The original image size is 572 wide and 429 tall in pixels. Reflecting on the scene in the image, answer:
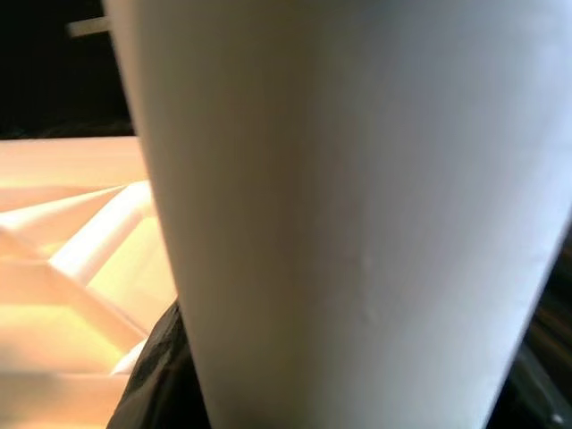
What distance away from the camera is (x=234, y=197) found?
0.167 ft

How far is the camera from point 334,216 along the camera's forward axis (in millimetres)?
49

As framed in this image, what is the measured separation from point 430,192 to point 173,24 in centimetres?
3.9

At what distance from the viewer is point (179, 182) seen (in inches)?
2.16

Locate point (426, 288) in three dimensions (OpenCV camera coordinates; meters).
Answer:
(0.020, 0.011, 0.052)

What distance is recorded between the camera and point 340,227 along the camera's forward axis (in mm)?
49

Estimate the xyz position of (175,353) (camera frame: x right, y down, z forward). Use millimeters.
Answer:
(-19, 25, 62)

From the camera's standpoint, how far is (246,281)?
0.055 meters

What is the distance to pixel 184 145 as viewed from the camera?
52 mm

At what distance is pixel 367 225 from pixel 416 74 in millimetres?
20

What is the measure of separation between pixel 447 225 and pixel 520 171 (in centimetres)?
1.2

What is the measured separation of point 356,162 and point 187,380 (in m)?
0.047

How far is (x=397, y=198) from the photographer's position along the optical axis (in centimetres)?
4.7

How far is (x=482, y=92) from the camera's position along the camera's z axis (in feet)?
0.144

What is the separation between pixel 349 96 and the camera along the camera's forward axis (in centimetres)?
4.3

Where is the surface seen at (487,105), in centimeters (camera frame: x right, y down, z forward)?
(2.5, -1.3, 4.4)
